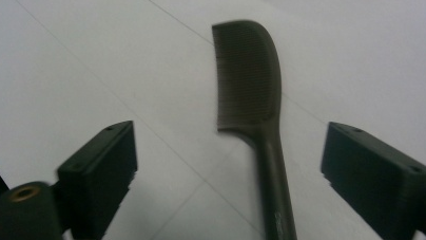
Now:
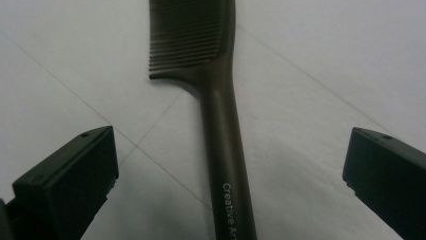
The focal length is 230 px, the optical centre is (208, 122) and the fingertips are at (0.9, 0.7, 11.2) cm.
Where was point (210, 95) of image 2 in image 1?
[264, 146]
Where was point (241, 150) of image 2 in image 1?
[287, 189]
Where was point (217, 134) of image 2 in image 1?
[269, 176]
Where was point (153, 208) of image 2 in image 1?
[215, 230]
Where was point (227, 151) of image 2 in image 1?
[277, 189]
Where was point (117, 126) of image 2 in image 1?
[191, 164]
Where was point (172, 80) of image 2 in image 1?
[233, 132]
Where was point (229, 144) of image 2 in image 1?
[278, 184]
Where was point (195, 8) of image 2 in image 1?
[252, 80]
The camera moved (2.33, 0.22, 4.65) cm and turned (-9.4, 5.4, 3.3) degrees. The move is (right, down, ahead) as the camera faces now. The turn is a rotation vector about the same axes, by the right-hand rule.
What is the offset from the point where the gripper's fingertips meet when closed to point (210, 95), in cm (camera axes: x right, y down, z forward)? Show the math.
Same point in image 1: (264, 146)
Lens distortion: small
Without the rotation = (264, 146) rotated by (9.4, -5.4, -3.3) degrees = (242, 105)
Shift in x = 242 - 210 = 32 px
Pixels from centre = 242 - 208 = 34 px
Depth = (focal length * move right - pixels from centre * move ahead) / shift = (230 * 2.33 - 34 * 4.65) / 32 = (535.9 - 158.1) / 32 = 377.8 / 32 = 11.8 cm
Right of the camera = (x - centre x) * depth / focal length = (210 - 208) * 11.8 / 230 = 0.1 cm
Down from the camera = (y - centre y) * depth / focal length = (95 - 122) * 11.8 / 230 = -1.4 cm
Offset = (right, down, depth) - fingertips = (0.1, -1.4, 11.8) - (0.9, 0.7, 11.2) = (-0.8, -2.1, 0.6) cm
Between the fingers? maybe
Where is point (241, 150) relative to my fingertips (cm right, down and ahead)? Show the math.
Same point in image 1: (287, 189)
Lens distortion: small
Without the rotation = (287, 189) rotated by (9.4, -5.4, -3.3) degrees = (264, 145)
Shift in x = 264 - 241 = 23 px
Pixels from centre = 264 - 208 = 56 px
Depth = (focal length * move right - pixels from centre * move ahead) / shift = (230 * 2.33 - 56 * 4.65) / 23 = (535.9 - 260.4) / 23 = 275.5 / 23 = 12.0 cm
Right of the camera = (x - centre x) * depth / focal length = (241 - 208) * 12.0 / 230 = 1.7 cm
Down from the camera = (y - centre y) * depth / focal length = (150 - 122) * 12.0 / 230 = 1.5 cm
Offset = (right, down, depth) - fingertips = (1.7, 1.5, 12.0) - (0.9, 0.7, 11.2) = (0.8, 0.8, 0.8) cm
Between the fingers? maybe
